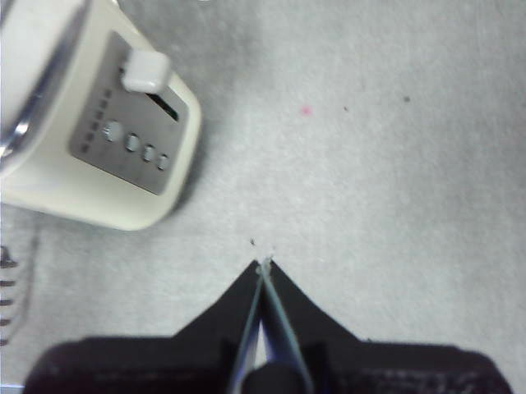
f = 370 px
(1) Where do I need to move, side to side and up and down, to be pointing at the button at <146, 71>? Use meters. Tell me briefly.
Solution: Approximately 0.075 m left and 0.061 m up.
(2) Suppose you drive the end effector forward by 0.06 m. Would you still come up short of the button at <146, 71>?
Solution: Yes
